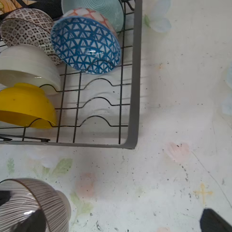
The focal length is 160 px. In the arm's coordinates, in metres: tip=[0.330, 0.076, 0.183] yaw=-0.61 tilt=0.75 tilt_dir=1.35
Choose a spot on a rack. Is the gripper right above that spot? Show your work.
Rack: pixel (134, 74)
Spot straight below the gripper: (158, 183)
Error right in the image ≈ -0.020 m
Error up in the image ≈ 0.154 m
Image right, in the arm's axes = (cos(yaw), sin(yaw)) = (cos(-0.61), sin(-0.61)) = (0.820, -0.573)
Image up, in the arm's axes = (-sin(yaw), cos(yaw)) = (0.573, 0.820)
Move = error right * image right + error up * image up = -0.020 * (0.820, -0.573) + 0.154 * (0.573, 0.820) = (0.072, 0.138) m
New position = tip + move = (0.330, 0.076) + (0.072, 0.138) = (0.402, 0.214) m
Length of the move = sqrt(0.072^2 + 0.138^2) = 0.156 m
Lined up (within 0.02 m)? 0.156 >= 0.02, so no
